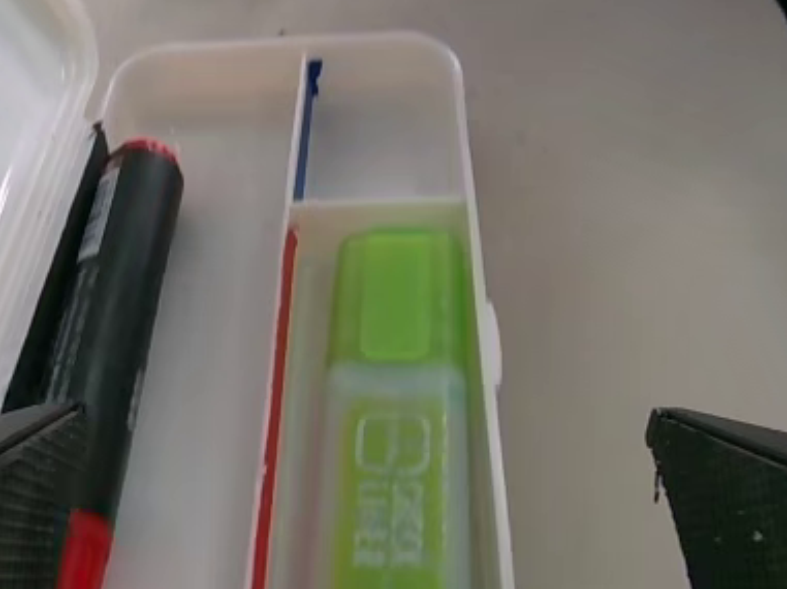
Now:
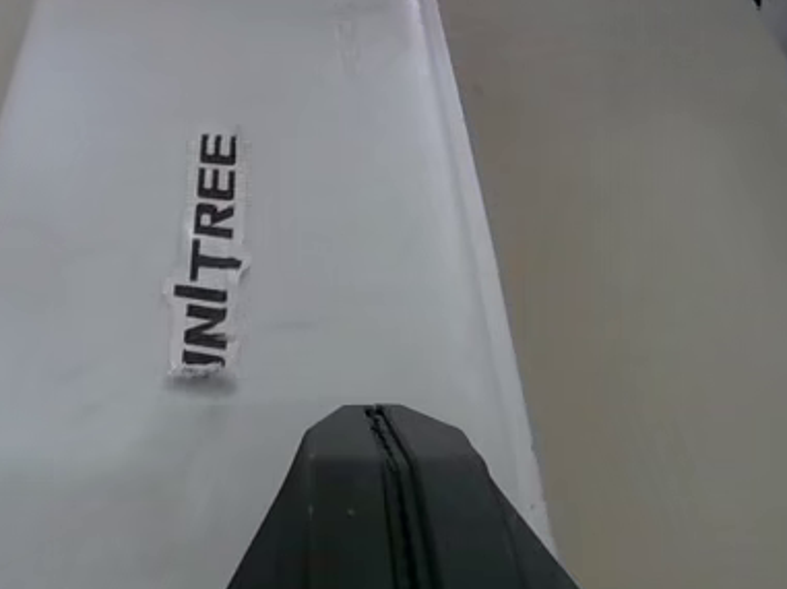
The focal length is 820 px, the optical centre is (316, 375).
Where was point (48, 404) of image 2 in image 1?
hidden
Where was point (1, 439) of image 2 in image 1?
hidden
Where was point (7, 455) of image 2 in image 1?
hidden
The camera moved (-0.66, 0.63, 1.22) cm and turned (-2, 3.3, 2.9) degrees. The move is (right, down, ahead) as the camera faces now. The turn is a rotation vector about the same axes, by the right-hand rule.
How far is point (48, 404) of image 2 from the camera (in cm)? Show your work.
Same point in image 1: hidden, so can't triangulate
Estimated depth ≈ 11.3 cm
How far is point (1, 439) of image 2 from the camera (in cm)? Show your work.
Same point in image 1: hidden, so can't triangulate
Estimated depth ≈ 11.2 cm
